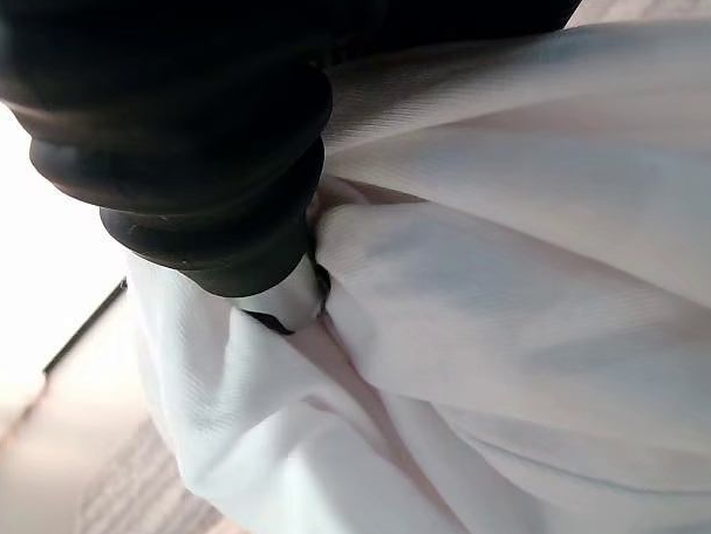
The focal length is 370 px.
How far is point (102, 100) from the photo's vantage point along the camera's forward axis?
1.82 inches

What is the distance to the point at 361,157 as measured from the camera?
79mm

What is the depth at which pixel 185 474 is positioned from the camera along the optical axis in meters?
0.090

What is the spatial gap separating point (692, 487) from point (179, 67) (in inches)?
4.92

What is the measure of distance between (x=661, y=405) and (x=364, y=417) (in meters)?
0.065

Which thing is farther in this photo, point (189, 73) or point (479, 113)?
point (479, 113)

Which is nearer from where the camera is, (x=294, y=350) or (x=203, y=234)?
(x=203, y=234)

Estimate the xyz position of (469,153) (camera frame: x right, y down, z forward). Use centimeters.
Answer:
(2.3, -2.2, 7.6)

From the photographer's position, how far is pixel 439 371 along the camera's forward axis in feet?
0.282

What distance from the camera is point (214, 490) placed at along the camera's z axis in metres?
0.091

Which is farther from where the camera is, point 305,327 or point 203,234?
point 305,327

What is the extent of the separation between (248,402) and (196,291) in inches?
1.15

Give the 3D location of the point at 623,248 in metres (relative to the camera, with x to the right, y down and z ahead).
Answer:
(0.057, -0.004, 0.080)

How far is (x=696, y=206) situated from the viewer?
0.262ft

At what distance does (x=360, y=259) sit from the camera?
0.080m

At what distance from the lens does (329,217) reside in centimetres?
8.2

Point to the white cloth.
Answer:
(515, 307)

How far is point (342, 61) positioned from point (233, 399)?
7.6 cm
